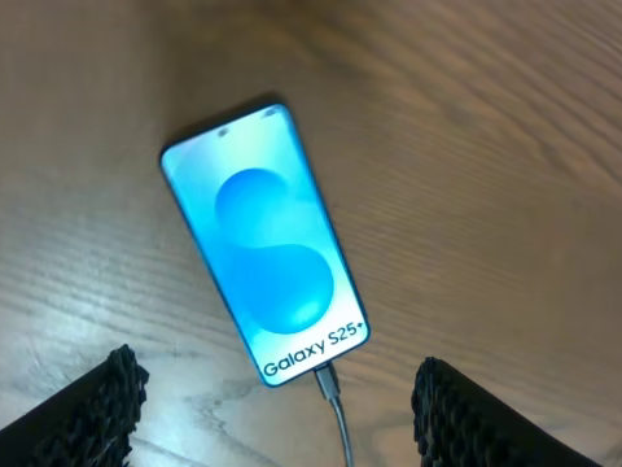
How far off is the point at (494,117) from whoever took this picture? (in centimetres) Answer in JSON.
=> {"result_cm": 28.1}
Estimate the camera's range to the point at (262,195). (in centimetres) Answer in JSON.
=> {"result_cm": 23.2}
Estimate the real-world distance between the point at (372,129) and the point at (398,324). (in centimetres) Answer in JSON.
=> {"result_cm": 12.9}
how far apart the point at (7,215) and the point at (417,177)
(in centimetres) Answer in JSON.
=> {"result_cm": 23.3}
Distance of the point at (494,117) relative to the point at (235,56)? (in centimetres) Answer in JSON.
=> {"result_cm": 17.0}
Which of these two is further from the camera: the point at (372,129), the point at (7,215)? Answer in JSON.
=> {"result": "point at (372,129)"}
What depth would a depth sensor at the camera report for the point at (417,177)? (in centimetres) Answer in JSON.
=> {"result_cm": 27.1}
